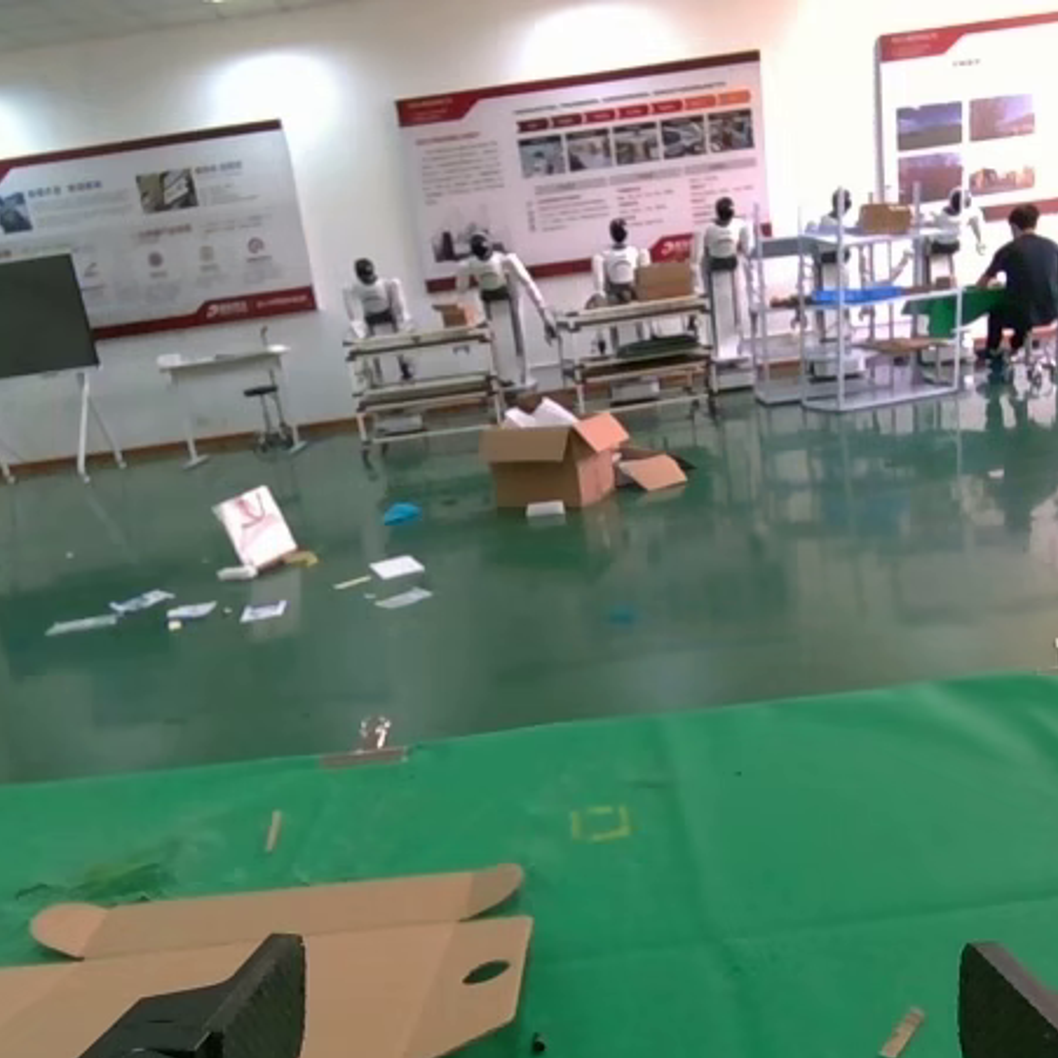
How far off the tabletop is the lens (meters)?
0.364 meters
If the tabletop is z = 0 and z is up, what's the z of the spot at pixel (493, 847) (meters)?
0.000 meters
